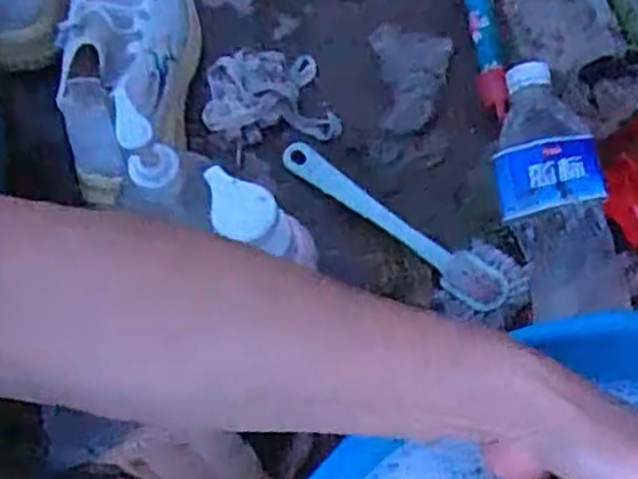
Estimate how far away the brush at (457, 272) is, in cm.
57.9
